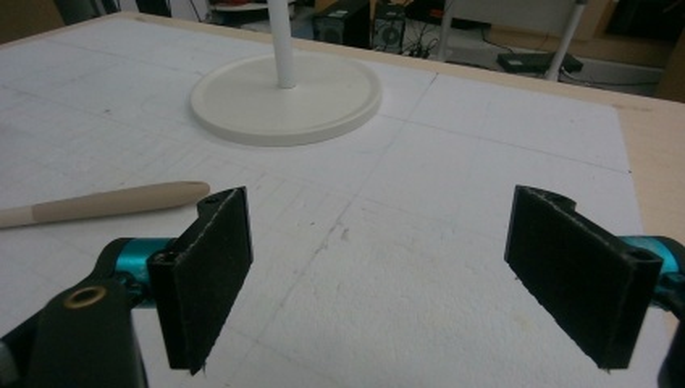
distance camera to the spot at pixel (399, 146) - 12.6 in
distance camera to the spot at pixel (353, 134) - 13.2 in
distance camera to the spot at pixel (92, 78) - 17.2 in
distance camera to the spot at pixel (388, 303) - 7.9 in
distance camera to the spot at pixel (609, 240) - 2.7 in
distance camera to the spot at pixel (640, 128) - 13.8 in
